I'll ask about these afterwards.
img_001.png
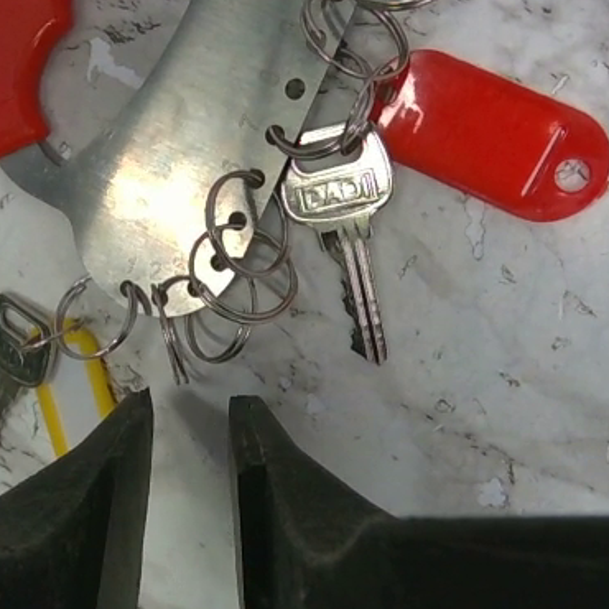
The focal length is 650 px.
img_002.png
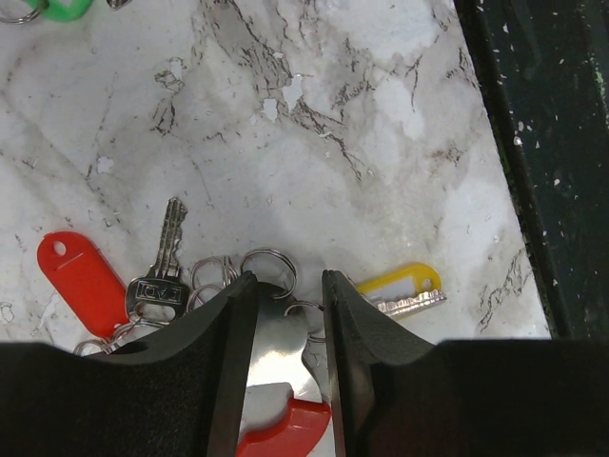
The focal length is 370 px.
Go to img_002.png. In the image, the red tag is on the left.
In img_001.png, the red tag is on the right.
